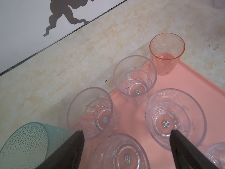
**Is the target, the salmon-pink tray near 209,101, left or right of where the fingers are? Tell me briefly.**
Hmm, right.

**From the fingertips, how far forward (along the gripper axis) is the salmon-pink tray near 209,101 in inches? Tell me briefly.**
It's 4.8 inches.

